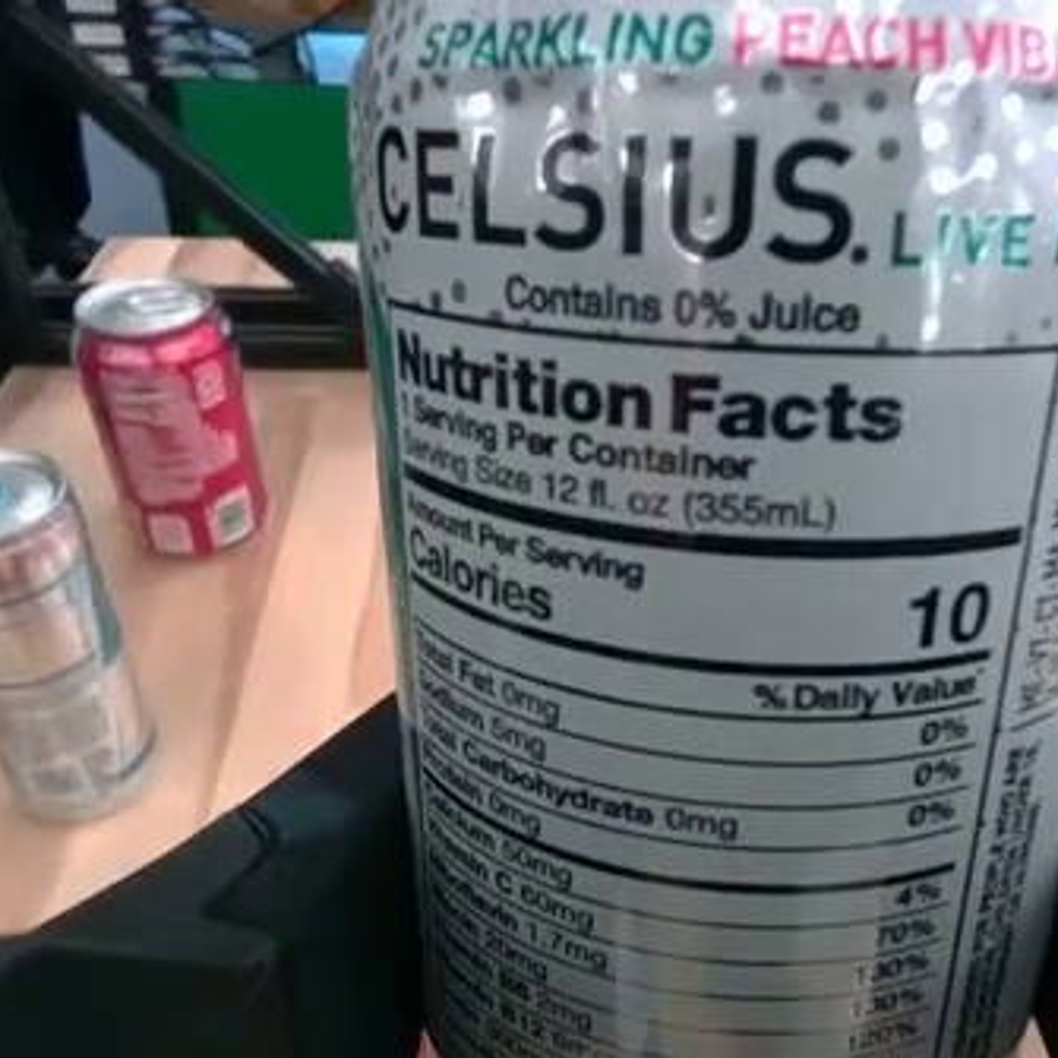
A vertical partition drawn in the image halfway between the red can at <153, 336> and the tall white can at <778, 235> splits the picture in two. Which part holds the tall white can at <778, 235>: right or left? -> Right.
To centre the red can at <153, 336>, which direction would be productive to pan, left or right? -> Left.
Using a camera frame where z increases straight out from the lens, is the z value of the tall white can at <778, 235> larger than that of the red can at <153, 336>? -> No.
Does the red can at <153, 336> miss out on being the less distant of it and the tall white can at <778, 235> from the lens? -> Yes.
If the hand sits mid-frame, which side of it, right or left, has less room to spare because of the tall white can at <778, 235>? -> Right.
